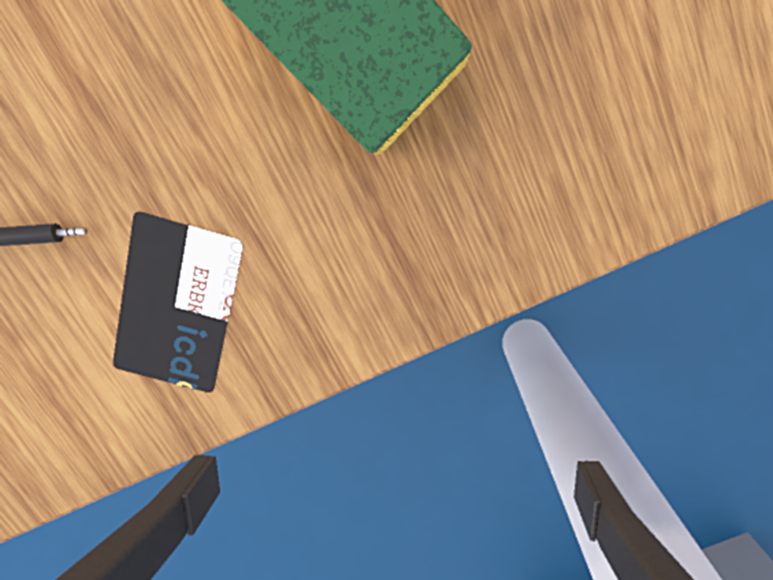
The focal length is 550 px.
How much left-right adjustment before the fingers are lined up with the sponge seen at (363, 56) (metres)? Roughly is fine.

It's 0.02m left.

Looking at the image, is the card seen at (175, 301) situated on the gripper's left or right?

From what I can see, left.

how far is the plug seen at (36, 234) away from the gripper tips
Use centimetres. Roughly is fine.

Approximately 23cm.

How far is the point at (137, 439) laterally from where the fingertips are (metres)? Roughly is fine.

Close to 0.16m left.

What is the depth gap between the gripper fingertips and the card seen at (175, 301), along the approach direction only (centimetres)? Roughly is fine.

The card seen at (175, 301) is 15cm ahead.

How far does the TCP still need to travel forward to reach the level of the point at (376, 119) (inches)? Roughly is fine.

Around 5in to go.

